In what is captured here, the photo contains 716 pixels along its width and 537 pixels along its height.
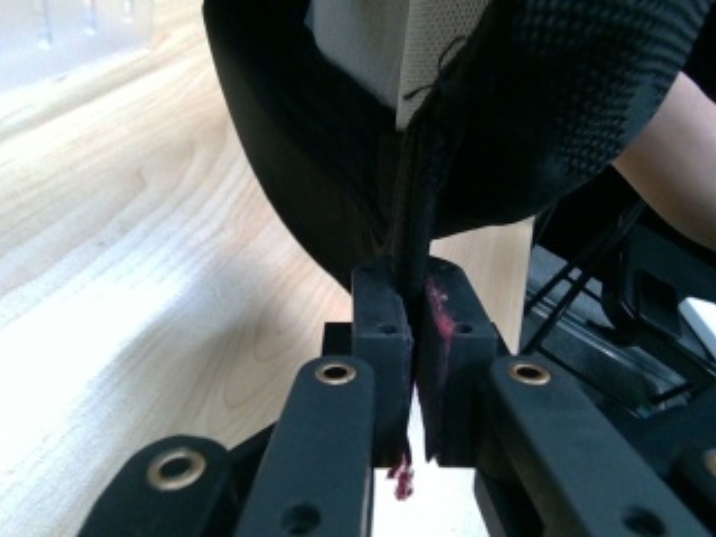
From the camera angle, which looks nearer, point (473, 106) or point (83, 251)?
point (473, 106)

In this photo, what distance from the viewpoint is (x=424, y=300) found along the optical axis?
0.324 feet

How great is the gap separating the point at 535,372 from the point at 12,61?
0.345 meters

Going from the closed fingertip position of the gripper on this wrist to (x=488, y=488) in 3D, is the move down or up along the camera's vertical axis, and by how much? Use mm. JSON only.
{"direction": "down", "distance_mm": 26}

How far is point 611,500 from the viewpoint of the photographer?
4.9 cm

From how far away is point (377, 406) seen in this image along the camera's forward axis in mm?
82

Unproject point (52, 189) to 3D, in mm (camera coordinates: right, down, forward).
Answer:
(-170, -44, 268)

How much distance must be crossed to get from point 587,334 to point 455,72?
1.349 metres

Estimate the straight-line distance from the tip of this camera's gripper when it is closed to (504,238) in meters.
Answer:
0.306

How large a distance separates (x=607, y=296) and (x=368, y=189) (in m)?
0.809

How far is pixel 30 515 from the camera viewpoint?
0.172 metres

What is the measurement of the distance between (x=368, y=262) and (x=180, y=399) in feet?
0.481

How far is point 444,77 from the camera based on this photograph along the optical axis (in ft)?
0.273

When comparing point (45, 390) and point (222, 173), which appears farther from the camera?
point (222, 173)

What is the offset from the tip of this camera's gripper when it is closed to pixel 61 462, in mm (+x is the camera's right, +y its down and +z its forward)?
(-124, 68, 73)

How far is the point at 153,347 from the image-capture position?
0.755 ft

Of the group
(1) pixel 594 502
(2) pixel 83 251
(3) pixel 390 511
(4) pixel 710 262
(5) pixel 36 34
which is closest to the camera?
(1) pixel 594 502

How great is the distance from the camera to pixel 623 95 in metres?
0.083

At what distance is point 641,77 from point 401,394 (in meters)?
0.067

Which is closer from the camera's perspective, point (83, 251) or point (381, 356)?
point (381, 356)

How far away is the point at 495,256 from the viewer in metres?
0.375

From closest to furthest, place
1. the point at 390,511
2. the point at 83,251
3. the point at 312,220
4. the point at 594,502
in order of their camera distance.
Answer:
1. the point at 594,502
2. the point at 312,220
3. the point at 390,511
4. the point at 83,251

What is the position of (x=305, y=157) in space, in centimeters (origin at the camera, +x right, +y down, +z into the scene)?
(-1.6, -3.3, 14.7)

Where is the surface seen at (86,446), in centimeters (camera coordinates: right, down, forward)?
(-10.9, 7.1, 19.3)

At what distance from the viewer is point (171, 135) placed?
0.334m

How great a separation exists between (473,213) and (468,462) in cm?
5.0

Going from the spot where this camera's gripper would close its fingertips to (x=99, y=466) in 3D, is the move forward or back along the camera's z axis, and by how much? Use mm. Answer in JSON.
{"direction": "forward", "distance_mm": 77}
